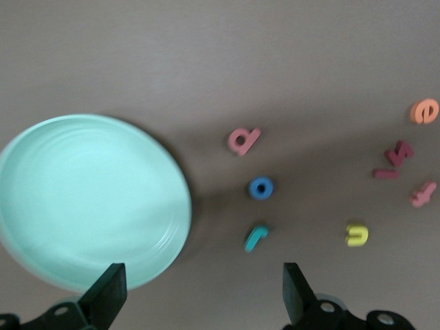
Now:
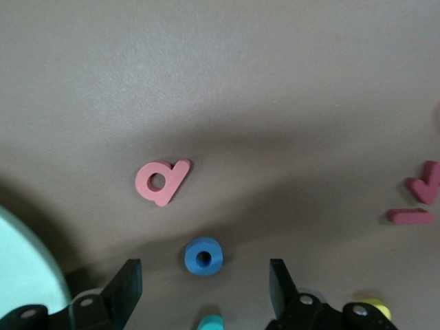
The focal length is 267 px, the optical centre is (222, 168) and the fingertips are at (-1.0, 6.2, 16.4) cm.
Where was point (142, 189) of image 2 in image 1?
[231, 144]
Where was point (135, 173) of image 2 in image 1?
[227, 135]
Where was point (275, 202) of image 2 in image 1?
[306, 158]
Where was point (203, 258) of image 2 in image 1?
[260, 189]
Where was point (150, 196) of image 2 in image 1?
[235, 149]
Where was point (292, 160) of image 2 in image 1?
[318, 133]
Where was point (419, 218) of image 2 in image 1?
[390, 175]
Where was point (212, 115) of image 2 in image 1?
[275, 104]
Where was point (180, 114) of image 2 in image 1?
[257, 102]
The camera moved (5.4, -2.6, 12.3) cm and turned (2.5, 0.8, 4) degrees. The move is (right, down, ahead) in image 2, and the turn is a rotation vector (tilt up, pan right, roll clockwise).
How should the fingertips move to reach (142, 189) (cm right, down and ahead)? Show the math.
Same point in image 1: (231, 144)
Lens distortion: small
Without the rotation = (231, 144) rotated by (-2.5, -0.8, -4) degrees = (226, 155)
Parallax in x = 226 - 142 = 84 px
Pixels from centre = 226 - 222 = 4 px
Depth = (focal length * move right - pixels from centre * move ahead) / parallax = (267 * 5.4 - 4 * 12.3) / 84 = (1441.8 - 49.2) / 84 = 1392.6 / 84 = 16.6 cm
Right of the camera = (x - centre x) * depth / focal length = (142 - 222) * 16.6 / 267 = -5.0 cm
Down from the camera = (y - centre y) * depth / focal length = (189 - 168) * 16.6 / 267 = 1.3 cm
From the fingertips = (right, down, depth) - fingertips = (-5.0, 1.3, 16.6) - (-1.0, 6.2, 16.4) = (-4.0, -4.9, 0.2) cm
Between the fingers? no
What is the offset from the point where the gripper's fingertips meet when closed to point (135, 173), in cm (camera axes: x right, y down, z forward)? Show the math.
Same point in image 1: (227, 135)
Lens distortion: small
Without the rotation = (227, 135) rotated by (-2.5, -0.8, -4) degrees = (221, 147)
Parallax in x = 221 - 135 = 86 px
Pixels from centre = 221 - 222 = -1 px
Depth = (focal length * move right - pixels from centre * move ahead) / parallax = (267 * 5.4 - (-1) * 12.3) / 86 = (1441.8 - (-12.3)) / 86 = 1454.1 / 86 = 16.9 cm
Right of the camera = (x - centre x) * depth / focal length = (135 - 222) * 16.9 / 267 = -5.5 cm
Down from the camera = (y - centre y) * depth / focal length = (173 - 168) * 16.9 / 267 = 0.3 cm
From the fingertips = (right, down, depth) - fingertips = (-5.5, 0.3, 16.9) - (-1.0, 6.2, 16.4) = (-4.5, -5.9, 0.5) cm
Between the fingers? no
